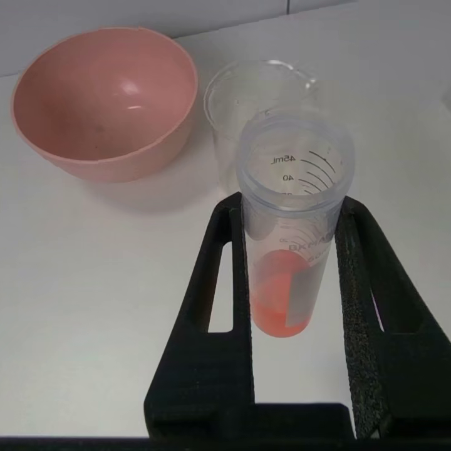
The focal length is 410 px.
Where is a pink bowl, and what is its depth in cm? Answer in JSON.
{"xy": [106, 89], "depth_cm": 39.0}
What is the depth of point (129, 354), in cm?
31.1
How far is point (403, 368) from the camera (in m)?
0.071
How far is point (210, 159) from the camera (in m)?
0.393
